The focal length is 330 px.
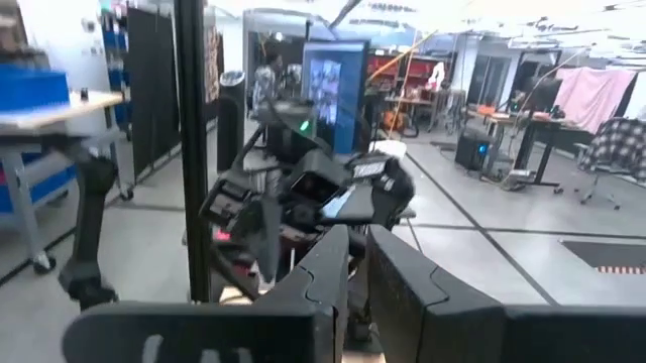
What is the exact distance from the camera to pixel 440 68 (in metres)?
5.751

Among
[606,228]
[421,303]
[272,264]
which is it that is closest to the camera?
[421,303]

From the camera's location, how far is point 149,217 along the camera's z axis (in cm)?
329.7

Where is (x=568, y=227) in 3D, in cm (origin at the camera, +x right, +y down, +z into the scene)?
(295.9, 51.7, 401.3)

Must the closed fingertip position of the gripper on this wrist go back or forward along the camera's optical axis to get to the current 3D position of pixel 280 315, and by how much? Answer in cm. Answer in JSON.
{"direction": "back", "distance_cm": 7.3}

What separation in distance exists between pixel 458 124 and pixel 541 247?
2.923m

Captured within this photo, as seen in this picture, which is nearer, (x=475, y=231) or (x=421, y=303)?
(x=421, y=303)

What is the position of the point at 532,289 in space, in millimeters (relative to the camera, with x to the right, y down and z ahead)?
(1745, 892, 2789)

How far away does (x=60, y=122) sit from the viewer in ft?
8.401

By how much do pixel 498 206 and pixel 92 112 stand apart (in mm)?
4722

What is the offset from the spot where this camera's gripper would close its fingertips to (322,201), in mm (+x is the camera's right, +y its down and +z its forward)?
(-16, -1, 258)

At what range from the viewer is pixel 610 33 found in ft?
15.858

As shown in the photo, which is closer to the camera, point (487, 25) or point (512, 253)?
point (512, 253)

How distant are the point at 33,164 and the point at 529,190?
5.915 m

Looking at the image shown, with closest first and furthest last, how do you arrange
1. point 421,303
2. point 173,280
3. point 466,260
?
point 421,303
point 173,280
point 466,260

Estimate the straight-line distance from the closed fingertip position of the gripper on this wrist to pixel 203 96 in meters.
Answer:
0.608

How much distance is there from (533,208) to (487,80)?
2377mm

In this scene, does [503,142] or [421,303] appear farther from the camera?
[503,142]

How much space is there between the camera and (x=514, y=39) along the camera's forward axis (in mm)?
5334

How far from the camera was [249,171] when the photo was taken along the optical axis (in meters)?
0.335

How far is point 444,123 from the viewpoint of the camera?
593.2cm

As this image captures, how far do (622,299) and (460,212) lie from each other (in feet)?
5.581

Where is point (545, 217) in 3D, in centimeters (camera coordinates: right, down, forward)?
(282.7, 41.6, 424.9)

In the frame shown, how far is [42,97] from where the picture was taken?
249.2 cm

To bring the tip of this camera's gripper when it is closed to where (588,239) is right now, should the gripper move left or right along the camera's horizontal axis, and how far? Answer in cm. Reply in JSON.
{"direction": "right", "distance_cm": 301.0}

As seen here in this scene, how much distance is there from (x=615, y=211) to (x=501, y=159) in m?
1.663

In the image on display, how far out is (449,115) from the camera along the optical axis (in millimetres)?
5880
